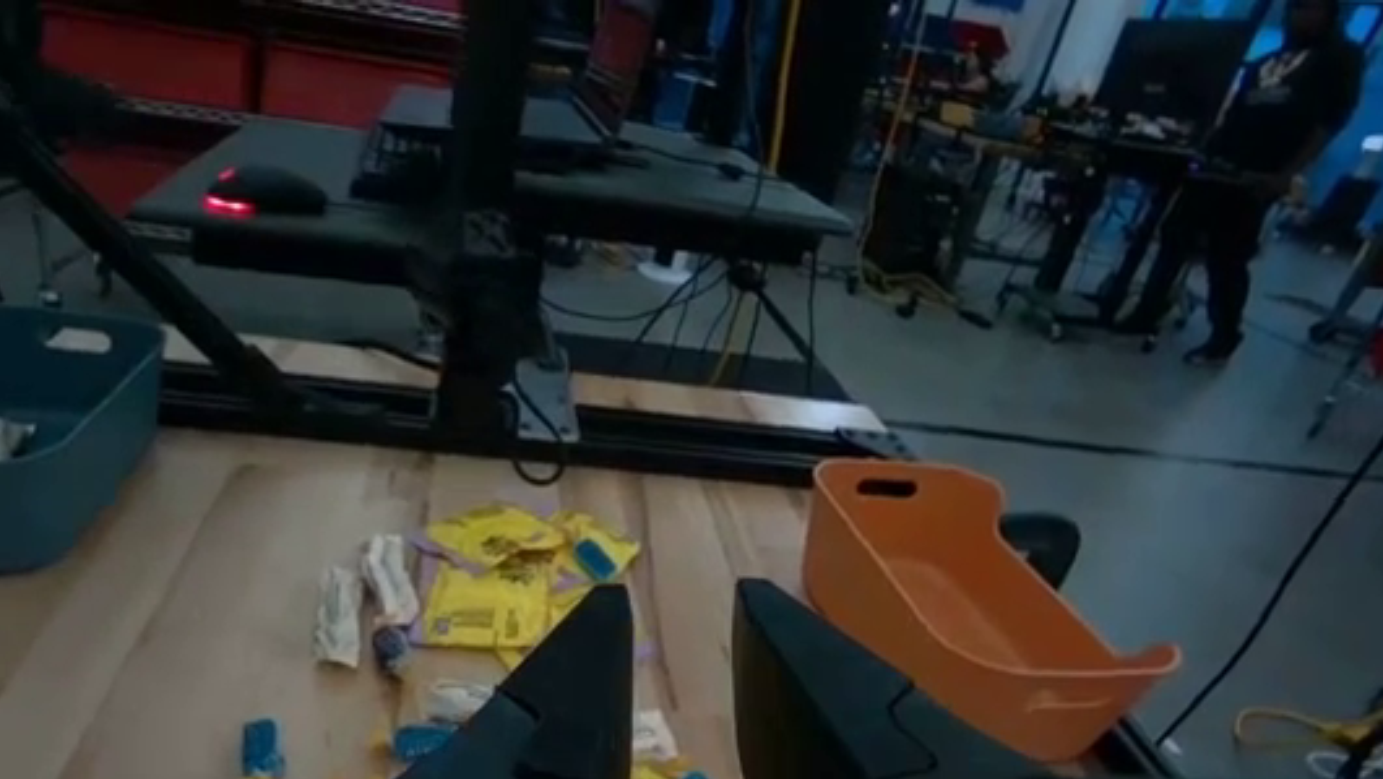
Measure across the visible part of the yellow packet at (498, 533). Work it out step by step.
Real span ~ 7.1 cm
Edge pixels: (441, 550), (541, 521)
Span in pixels = sqrt((541 - 441)**2 + (550 - 521)**2) = 104 px
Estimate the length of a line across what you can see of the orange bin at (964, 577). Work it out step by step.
Real span ~ 21.5 cm
Edge pixels: (818, 468), (1106, 727)
Span in pixels = sqrt((1106 - 818)**2 + (727 - 468)**2) = 387 px
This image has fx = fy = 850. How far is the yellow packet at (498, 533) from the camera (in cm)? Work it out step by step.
Distance from the camera = focal length * real span / span in pixels = 850 * 7.1 / 104 = 58.0 cm
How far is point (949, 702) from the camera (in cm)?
42.4
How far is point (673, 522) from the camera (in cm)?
61.6
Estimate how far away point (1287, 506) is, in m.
2.921
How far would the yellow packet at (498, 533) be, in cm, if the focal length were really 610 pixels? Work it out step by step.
Distance from the camera = focal length * real span / span in pixels = 610 * 7.1 / 104 = 41.6 cm
